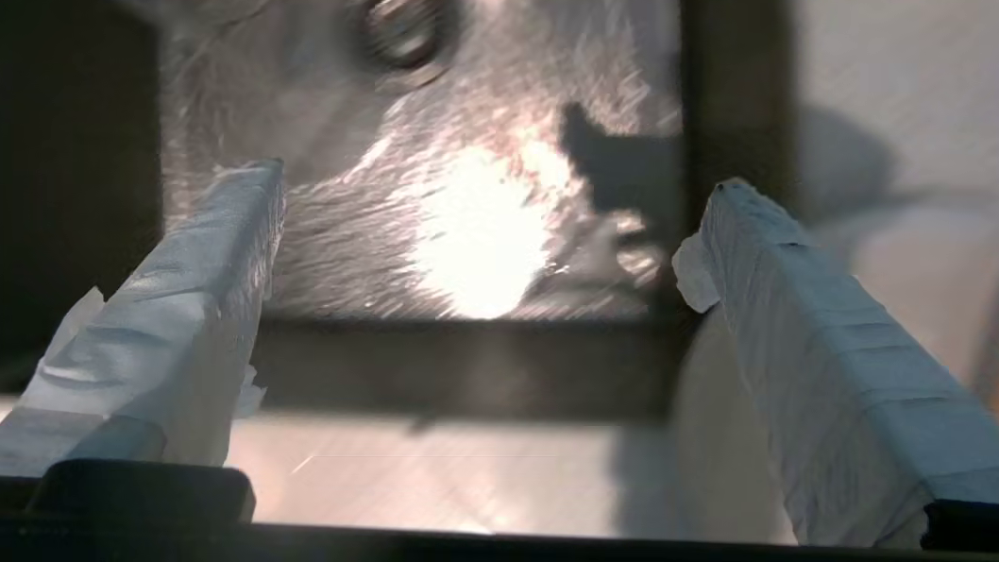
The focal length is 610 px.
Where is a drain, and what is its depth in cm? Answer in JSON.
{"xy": [403, 3], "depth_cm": 56.2}
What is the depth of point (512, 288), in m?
0.527
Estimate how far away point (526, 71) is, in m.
0.536
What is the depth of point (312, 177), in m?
0.584
